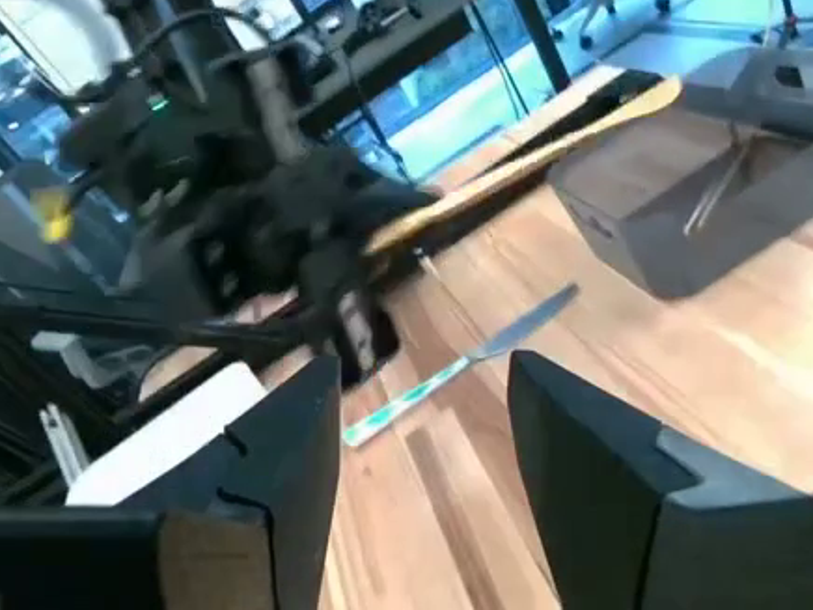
Left/right direction to push the knife @ column 537, row 318 to the teal-and-white striped handle @ column 388, row 413: left.
Toward the teal-and-white striped handle @ column 388, row 413, the knife @ column 537, row 318 must move in the image in this vertical direction: down.
